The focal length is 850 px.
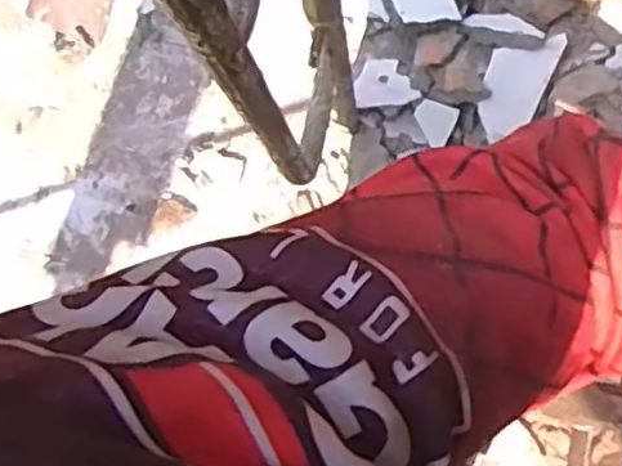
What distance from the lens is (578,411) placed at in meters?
1.256

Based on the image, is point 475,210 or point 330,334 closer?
point 330,334

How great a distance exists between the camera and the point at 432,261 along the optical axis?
24.8 centimetres

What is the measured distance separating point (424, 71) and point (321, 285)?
1.161 meters

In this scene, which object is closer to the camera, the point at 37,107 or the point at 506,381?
the point at 506,381

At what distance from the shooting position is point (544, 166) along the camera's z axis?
284mm

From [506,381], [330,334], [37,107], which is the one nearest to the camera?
[330,334]

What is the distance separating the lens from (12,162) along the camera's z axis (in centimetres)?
143.2

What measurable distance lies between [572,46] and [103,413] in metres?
1.261

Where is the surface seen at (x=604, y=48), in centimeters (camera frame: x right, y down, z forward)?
(46.0, -28.9, 129.2)

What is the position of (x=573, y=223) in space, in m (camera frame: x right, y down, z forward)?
(0.085, -0.003, 0.271)

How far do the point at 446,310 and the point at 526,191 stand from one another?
66mm

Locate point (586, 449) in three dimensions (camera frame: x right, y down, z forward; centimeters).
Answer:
(40.2, 31.4, 125.4)

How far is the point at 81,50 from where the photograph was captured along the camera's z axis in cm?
144.9

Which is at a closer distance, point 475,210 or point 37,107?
point 475,210

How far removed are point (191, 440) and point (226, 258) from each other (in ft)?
0.217

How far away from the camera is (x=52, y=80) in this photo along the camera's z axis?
1.430 metres

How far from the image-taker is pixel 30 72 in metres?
1.446

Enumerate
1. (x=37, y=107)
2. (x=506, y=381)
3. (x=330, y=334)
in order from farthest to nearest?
(x=37, y=107), (x=506, y=381), (x=330, y=334)

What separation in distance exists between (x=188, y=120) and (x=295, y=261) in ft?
3.962

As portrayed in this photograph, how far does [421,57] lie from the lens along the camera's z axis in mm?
1353

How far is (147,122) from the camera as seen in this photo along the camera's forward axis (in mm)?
1424

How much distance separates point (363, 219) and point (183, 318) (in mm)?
70
